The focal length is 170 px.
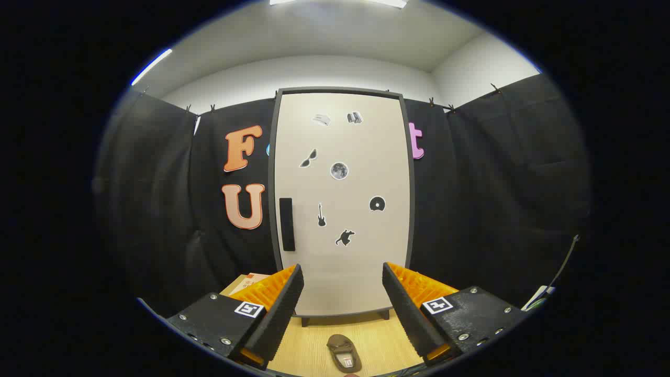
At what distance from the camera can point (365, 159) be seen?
41.3cm

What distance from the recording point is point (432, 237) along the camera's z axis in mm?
1035

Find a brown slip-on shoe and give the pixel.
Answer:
(344,353)

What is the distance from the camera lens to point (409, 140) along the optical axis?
429 mm

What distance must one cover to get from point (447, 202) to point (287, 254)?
1.121m

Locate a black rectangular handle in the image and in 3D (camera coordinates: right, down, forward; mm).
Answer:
[286,224], at (-121, 78, 383)

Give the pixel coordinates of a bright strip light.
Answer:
(152, 65)

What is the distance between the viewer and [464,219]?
100.4 cm

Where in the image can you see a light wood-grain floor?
[314, 345]

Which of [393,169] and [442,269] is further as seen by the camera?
[442,269]

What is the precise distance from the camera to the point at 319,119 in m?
0.400

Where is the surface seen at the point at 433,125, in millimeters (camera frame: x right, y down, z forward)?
(729, -611, 1072)

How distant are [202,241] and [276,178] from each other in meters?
0.891

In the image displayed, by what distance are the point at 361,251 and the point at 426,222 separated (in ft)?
2.680

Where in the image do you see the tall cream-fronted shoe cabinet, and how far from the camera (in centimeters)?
(343,272), 41.7 centimeters

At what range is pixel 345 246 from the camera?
0.413 m

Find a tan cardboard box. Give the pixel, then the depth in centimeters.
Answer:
(242, 283), 57.2 centimeters

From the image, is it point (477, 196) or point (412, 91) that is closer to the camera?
point (477, 196)

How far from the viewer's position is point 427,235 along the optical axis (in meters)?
1.035

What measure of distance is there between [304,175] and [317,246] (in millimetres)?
202

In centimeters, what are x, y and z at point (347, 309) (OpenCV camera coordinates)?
(2.9, 41.8, 43.1)

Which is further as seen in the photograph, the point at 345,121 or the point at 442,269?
the point at 442,269

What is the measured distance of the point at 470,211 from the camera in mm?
953
